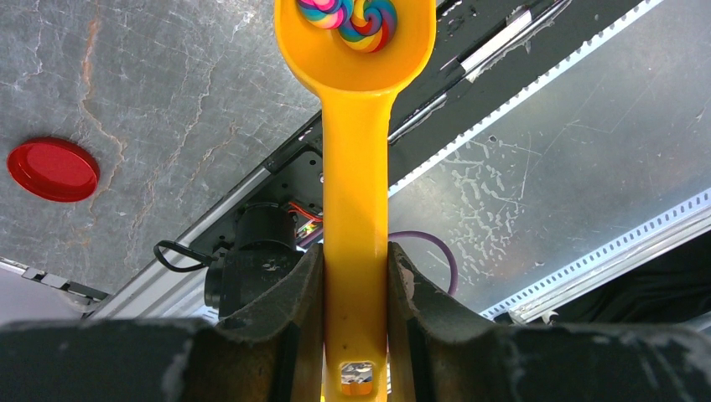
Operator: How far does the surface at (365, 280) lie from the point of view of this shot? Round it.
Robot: about 0.12 m
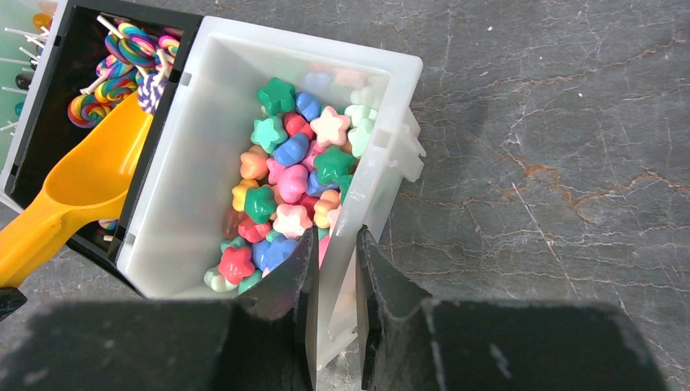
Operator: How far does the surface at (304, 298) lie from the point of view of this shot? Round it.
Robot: about 0.08 m
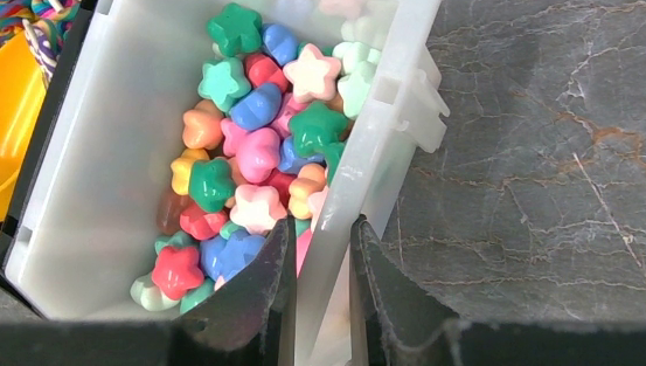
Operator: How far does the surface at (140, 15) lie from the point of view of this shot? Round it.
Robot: about 0.19 m
